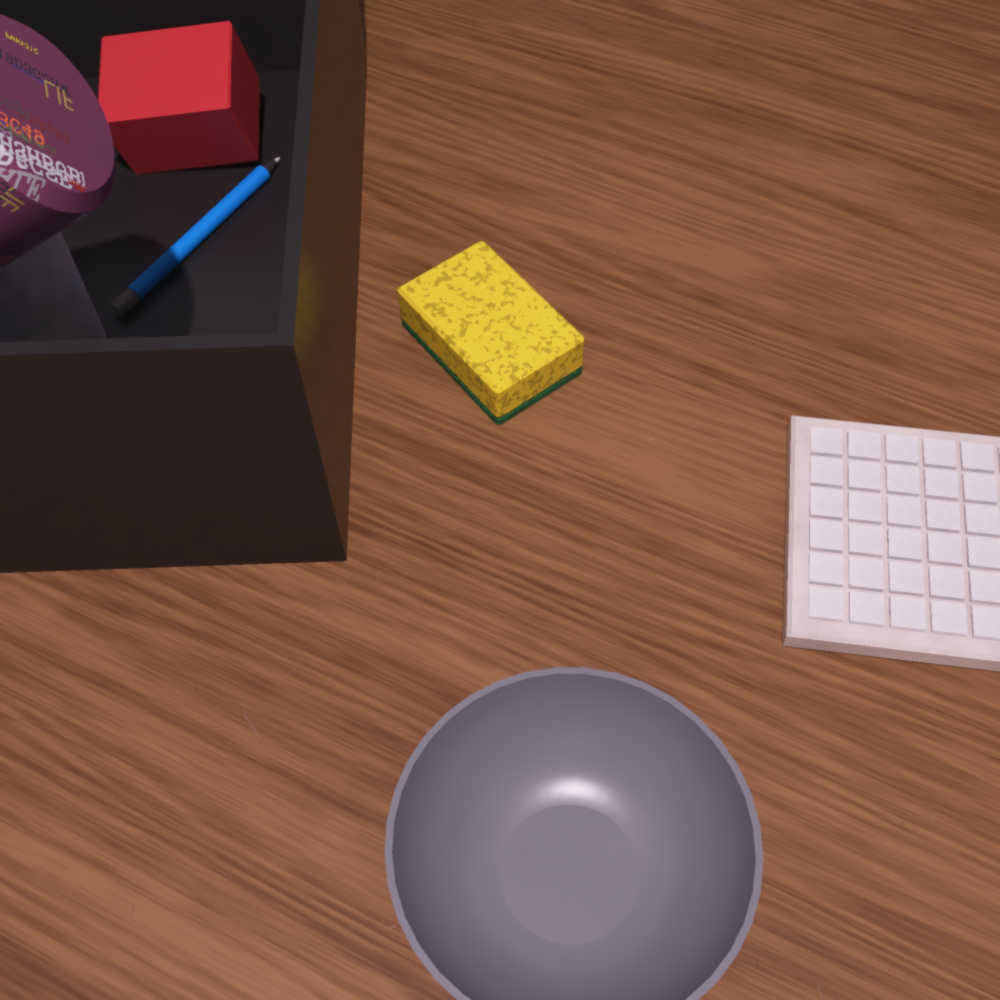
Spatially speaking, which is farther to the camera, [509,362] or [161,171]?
[161,171]

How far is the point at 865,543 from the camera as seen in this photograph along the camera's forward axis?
0.606m

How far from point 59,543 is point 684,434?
32.3 cm

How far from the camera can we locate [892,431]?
64.5 cm

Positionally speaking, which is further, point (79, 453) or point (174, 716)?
point (174, 716)

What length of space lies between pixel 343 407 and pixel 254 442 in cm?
10.4

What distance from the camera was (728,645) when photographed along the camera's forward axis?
597mm

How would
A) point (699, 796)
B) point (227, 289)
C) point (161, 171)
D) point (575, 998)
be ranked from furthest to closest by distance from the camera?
point (161, 171), point (227, 289), point (699, 796), point (575, 998)

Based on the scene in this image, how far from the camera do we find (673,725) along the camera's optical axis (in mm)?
534

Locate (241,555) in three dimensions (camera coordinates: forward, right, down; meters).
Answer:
(0.617, -0.129, 0.028)

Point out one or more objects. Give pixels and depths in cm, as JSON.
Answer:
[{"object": "bowl", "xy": [573, 844], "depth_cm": 54.2}, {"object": "block", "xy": [180, 97], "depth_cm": 71.8}]

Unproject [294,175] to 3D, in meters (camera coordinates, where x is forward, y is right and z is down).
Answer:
(0.532, -0.088, -0.139)

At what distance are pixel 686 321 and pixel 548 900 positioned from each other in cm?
33.5

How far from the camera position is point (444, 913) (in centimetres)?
51.3

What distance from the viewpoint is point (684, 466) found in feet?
2.140

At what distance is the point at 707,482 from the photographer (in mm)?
647

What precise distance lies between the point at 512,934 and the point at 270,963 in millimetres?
102

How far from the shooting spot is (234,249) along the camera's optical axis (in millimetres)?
737
